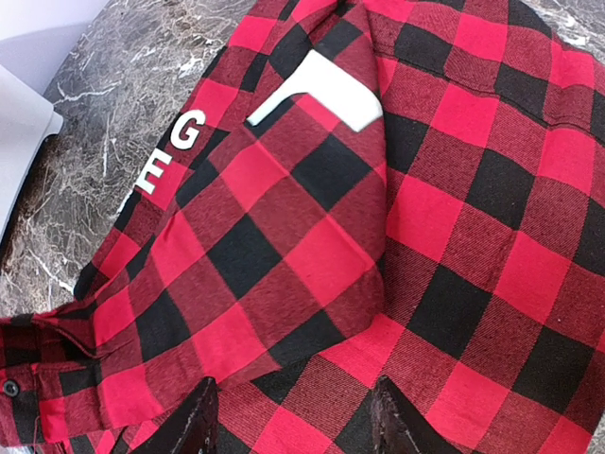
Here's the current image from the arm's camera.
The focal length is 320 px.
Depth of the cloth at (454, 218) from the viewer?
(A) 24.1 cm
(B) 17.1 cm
(B)
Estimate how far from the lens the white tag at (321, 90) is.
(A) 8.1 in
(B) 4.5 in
(A)
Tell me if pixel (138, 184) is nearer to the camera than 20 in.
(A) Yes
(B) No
(A)
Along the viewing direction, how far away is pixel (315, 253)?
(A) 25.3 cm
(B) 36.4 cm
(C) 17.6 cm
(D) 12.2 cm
(C)
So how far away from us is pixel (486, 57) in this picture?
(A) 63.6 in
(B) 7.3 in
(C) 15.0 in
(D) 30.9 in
(B)
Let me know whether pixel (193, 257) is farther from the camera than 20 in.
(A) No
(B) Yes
(A)
